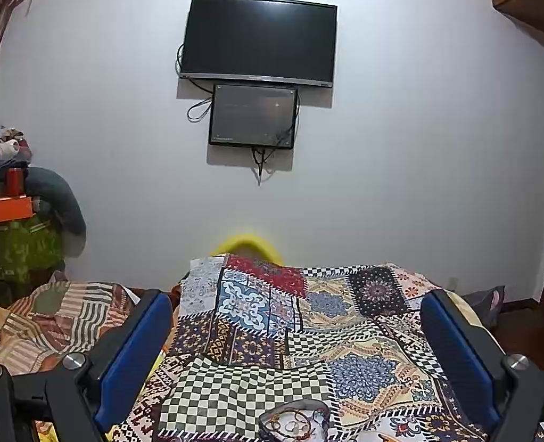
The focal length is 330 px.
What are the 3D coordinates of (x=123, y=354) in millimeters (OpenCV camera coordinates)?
(-47, 42, 90)

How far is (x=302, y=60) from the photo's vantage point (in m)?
1.389

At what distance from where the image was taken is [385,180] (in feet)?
5.212

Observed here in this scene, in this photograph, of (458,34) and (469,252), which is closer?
(458,34)

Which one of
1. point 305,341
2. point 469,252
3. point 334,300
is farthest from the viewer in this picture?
point 469,252

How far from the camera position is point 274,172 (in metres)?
1.566

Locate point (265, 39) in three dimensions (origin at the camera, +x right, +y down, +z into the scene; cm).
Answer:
(-4.1, -84.1, 136.1)

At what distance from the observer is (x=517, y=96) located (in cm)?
149.7

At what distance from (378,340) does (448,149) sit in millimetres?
1370

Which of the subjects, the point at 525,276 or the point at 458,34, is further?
the point at 525,276

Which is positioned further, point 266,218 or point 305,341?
point 266,218

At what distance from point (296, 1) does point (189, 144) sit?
2.887ft

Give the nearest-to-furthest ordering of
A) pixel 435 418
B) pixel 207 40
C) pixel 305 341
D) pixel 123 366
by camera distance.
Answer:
pixel 123 366 → pixel 435 418 → pixel 305 341 → pixel 207 40

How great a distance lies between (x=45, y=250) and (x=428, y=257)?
6.704 ft

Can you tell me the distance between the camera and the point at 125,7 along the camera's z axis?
1352 mm

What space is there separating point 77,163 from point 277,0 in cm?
131.0

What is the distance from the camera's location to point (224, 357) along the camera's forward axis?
0.586 meters

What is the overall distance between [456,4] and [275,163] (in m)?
1.450

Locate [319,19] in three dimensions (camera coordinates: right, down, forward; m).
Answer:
(0.215, -0.965, 1.347)

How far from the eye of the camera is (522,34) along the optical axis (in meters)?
1.410

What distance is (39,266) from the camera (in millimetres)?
1302

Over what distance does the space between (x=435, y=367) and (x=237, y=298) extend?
0.461 m

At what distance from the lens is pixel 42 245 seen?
1.327 m
